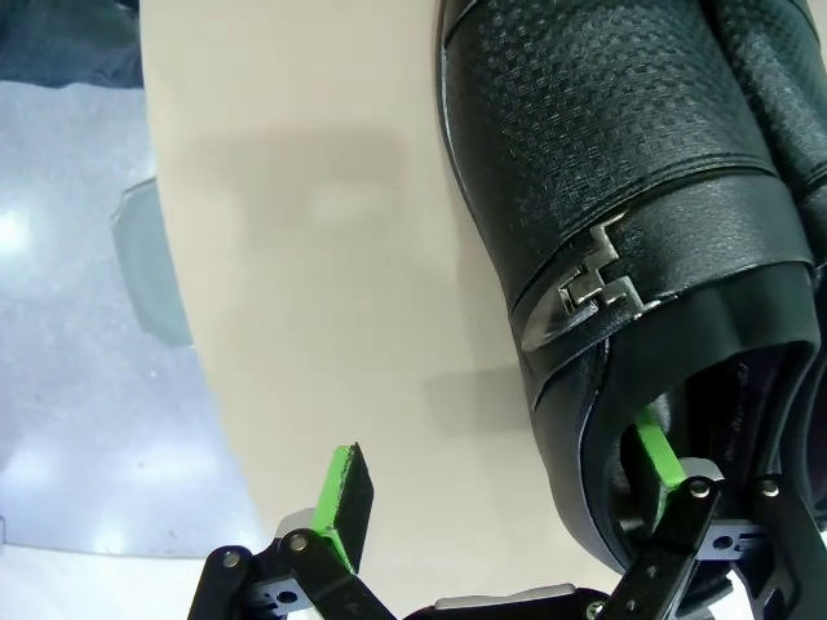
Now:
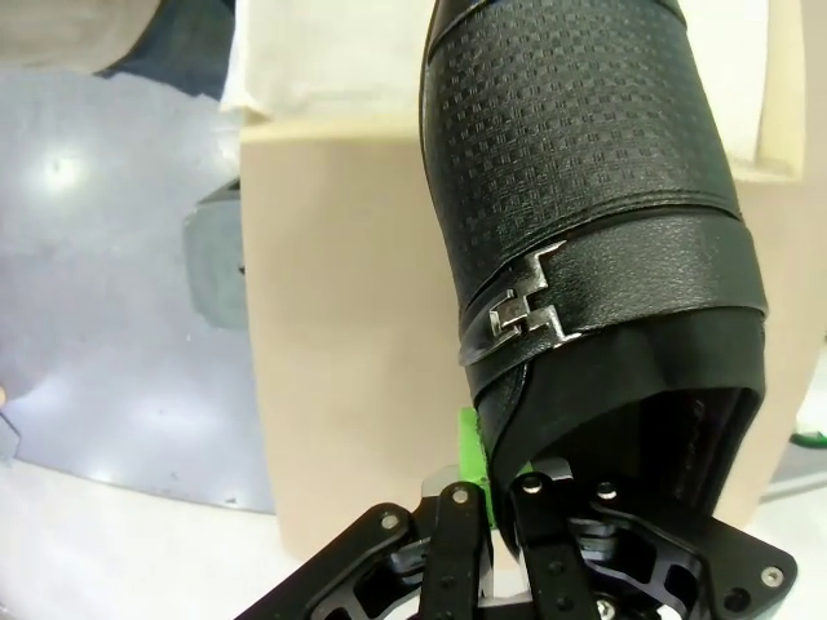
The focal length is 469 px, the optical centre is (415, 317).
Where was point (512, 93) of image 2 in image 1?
moved
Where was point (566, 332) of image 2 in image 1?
moved
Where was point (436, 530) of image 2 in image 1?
on the gripper
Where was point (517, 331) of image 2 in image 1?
moved
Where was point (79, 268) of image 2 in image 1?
[21, 318]
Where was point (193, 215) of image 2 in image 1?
[122, 206]
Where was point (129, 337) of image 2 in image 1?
[89, 387]
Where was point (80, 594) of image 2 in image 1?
out of view
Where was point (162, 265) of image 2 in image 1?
[108, 295]
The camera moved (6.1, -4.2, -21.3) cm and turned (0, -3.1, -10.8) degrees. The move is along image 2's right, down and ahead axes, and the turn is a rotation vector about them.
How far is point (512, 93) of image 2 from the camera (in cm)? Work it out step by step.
Match in image 1: it moved, so can't triangulate
Estimated depth ≈ 11.0 cm
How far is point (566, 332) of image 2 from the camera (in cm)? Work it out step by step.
Match in image 1: it moved, so can't triangulate
Estimated depth ≈ 9.9 cm
